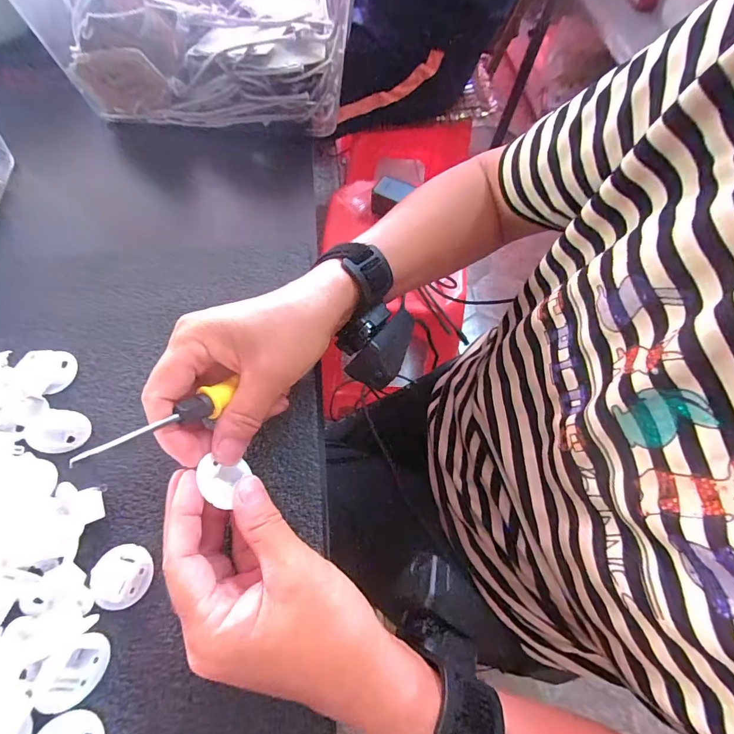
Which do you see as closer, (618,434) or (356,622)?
(356,622)

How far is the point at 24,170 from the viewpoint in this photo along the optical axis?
1.262ft

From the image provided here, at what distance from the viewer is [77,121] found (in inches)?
15.52

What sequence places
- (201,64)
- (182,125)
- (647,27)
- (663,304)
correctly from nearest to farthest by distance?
(663,304), (201,64), (182,125), (647,27)

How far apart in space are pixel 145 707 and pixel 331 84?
490 millimetres

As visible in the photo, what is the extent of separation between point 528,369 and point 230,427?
0.694 feet

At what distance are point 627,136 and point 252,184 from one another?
0.387m

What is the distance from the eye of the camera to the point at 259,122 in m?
0.405

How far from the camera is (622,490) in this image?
0.736ft

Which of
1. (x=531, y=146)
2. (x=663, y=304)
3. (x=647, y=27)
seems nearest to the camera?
(x=663, y=304)

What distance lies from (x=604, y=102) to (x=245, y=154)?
351mm

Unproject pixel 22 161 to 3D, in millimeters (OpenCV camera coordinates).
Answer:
(-335, -200, 380)

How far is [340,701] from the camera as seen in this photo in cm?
17.7

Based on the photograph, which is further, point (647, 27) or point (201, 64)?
point (647, 27)

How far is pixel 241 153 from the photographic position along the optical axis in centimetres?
43.8

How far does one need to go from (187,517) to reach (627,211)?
0.297 meters

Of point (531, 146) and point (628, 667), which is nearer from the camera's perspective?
point (628, 667)

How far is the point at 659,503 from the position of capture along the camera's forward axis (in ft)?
0.680

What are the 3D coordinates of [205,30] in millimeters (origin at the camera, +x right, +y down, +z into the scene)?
(-149, -312, 362)

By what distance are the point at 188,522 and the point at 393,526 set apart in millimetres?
259

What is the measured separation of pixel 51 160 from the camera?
1.299 feet

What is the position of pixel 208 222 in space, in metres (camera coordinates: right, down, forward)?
(-0.204, -0.185, 0.505)

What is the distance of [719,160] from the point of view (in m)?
0.197
